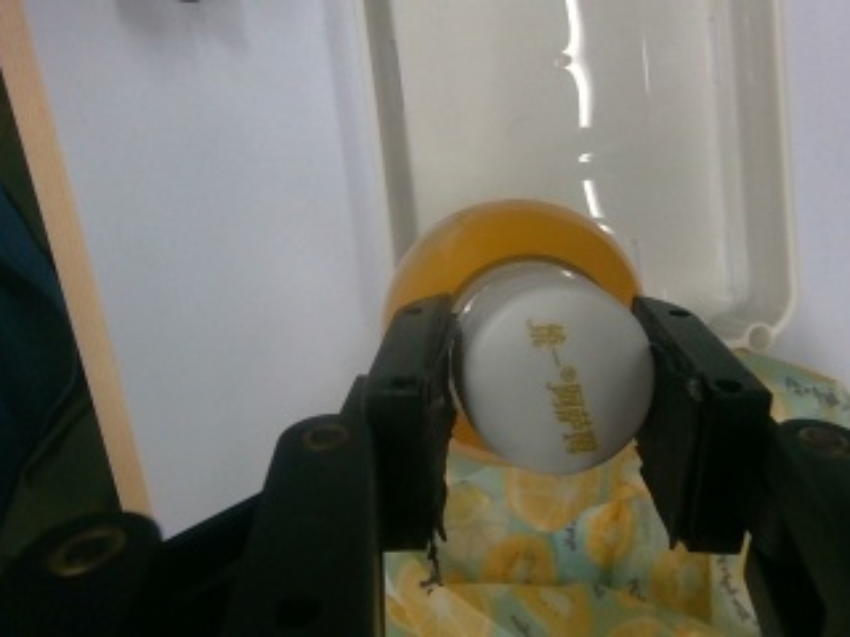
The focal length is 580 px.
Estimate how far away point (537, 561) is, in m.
0.321
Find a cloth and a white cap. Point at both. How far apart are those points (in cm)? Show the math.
Cloth: pixel (559, 564), depth ≈ 32.4 cm
White cap: pixel (551, 378), depth ≈ 9.0 cm
Offset in the image plane ≈ 13.3 cm
Depth offset = 32.4 − 9.0 = 23.4 cm
Total distance = √(offset in the image plane² + depth offset²) = √(13.3² + 23.4²) = 26.9 cm
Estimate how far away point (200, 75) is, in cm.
28.5
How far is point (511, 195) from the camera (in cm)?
30.7
